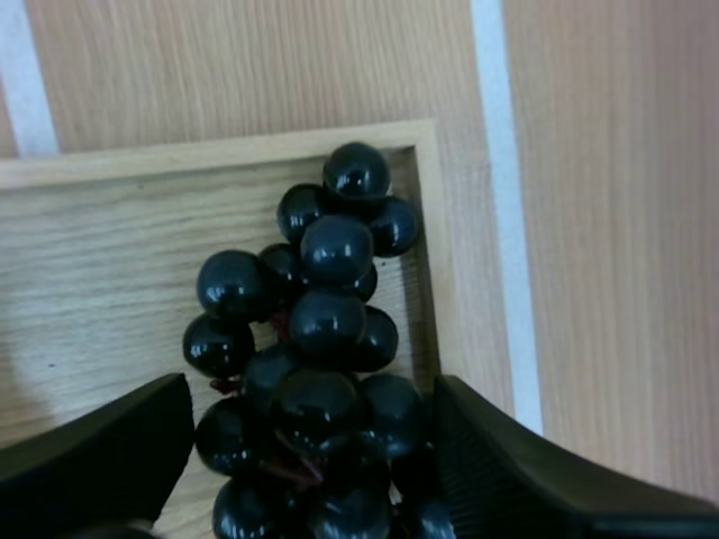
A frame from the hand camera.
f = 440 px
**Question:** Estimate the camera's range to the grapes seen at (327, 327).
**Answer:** 0.11 m

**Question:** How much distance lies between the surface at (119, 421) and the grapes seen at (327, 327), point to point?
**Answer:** 0.05 m

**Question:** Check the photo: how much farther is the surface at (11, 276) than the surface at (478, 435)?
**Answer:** 0.06 m

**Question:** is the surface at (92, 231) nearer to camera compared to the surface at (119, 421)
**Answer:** No

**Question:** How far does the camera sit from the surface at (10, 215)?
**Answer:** 0.14 m

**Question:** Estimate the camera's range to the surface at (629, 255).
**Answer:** 0.19 m

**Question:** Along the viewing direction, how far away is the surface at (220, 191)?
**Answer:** 0.15 m

